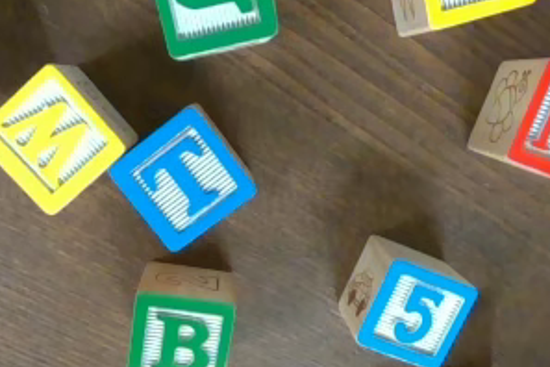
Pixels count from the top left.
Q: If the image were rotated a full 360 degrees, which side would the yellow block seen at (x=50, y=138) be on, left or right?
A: left
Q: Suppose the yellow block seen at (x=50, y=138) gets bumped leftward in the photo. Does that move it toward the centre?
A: no
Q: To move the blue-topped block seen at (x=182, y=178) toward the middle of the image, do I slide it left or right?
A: right
